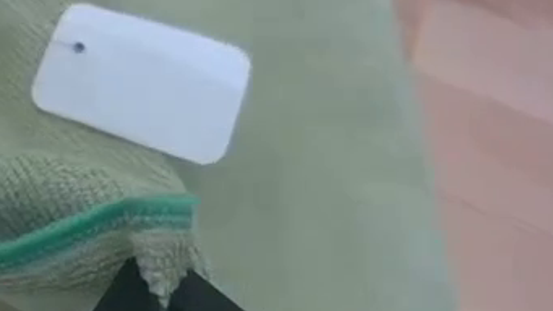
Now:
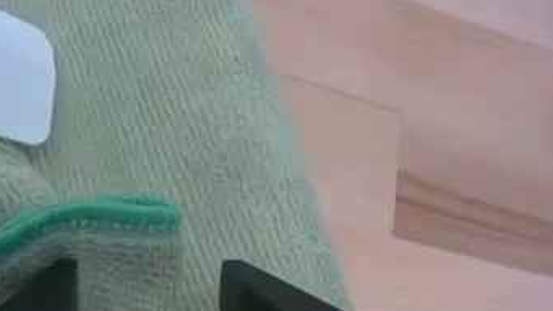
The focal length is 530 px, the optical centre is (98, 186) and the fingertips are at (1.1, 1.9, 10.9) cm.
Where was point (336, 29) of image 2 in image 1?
[528, 170]
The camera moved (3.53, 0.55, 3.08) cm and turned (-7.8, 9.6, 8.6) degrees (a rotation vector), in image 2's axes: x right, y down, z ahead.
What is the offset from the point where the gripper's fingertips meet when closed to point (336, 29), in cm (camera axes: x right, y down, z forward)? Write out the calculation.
Same point in image 1: (528, 170)
Lens distortion: too large to triangulate
Depth ≈ 18.0 cm
Right of the camera = (x − centre x) × depth / focal length = (336 − 98) × 18.0 / 530 = 8.1 cm
Down from the camera = (y − centre y) × depth / focal length = (29 − 186) × 18.0 / 530 = -5.3 cm
Offset = (right, down, depth) − fingertips = (8.1, -5.3, 18.0) − (1.1, 1.9, 10.9) = (7.0, -7.2, 7.1) cm
Would closing now pinch that exact spot? no
